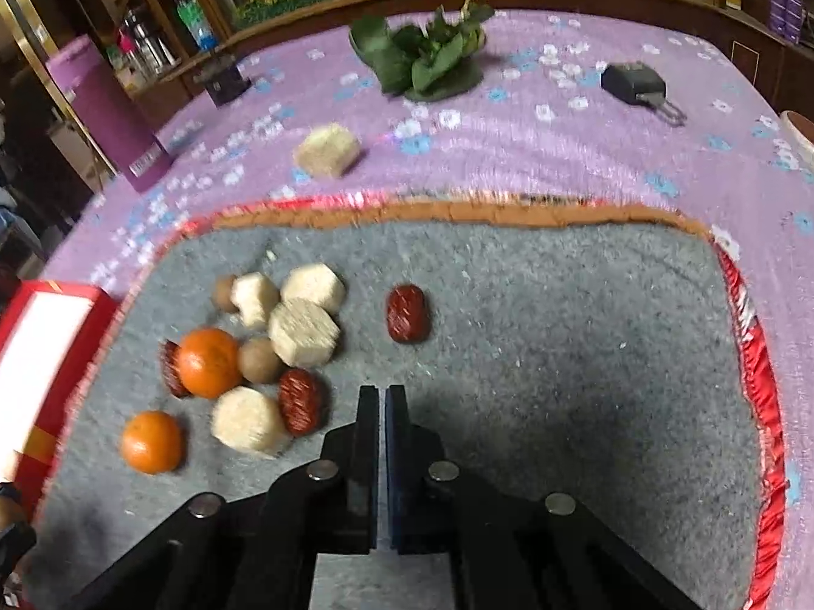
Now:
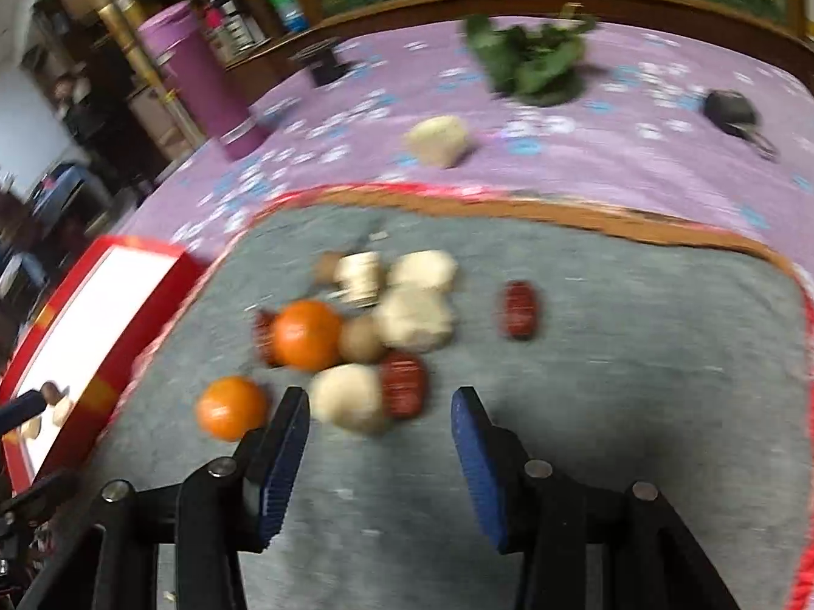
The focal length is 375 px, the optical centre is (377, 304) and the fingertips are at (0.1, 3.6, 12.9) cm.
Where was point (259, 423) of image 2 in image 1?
[177, 453]
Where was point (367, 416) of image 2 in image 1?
[266, 436]
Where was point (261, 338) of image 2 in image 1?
[170, 370]
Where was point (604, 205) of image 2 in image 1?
[495, 194]
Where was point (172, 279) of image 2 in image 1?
[92, 320]
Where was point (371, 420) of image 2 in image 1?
[270, 440]
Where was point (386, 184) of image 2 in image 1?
[274, 202]
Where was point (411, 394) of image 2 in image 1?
[305, 410]
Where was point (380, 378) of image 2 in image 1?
[275, 398]
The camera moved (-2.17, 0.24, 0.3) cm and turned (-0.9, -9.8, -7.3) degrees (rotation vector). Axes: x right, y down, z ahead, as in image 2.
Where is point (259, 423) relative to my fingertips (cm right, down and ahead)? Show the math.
Same point in image 1: (177, 453)
Lens distortion: too large to triangulate
Depth ≈ 16.4 cm
Right of the camera ≈ -5.5 cm
Down from the camera ≈ 5.6 cm
Offset = (right, down, depth) - fingertips = (-5.5, 5.6, 16.4) - (0.1, 3.6, 12.9) = (-5.6, 2.0, 3.5) cm
Between the fingers? no
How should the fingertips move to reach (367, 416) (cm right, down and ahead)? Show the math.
Same point in image 1: (266, 436)
Lens distortion: too large to triangulate
Depth ≈ 13.6 cm
Right of the camera = (x - centre x) × depth / focal length = (367 - 377) × 13.6 / 375 = -0.4 cm
Down from the camera = (y - centre y) × depth / focal length = (416 - 304) × 13.6 / 375 = 4.1 cm
Offset = (right, down, depth) - fingertips = (-0.4, 4.1, 13.6) - (0.1, 3.6, 12.9) = (-0.5, 0.5, 0.7) cm
Between the fingers? maybe
